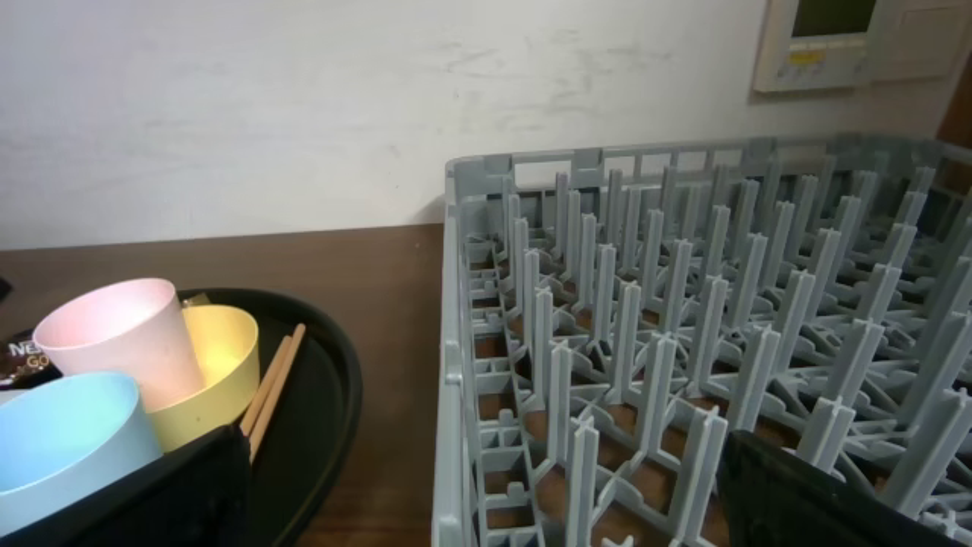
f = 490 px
Would swinging the camera left bring the shallow black tray at 306,447 closer to the middle of the image?
Answer: yes
If a crop mistakenly cut the part of the bowl at 79,439 out of the photo, which half was removed, right or left?
Answer: left
Want the bowl at 79,439 closer to the image centre? Push it from which side, left or right?
Answer: left
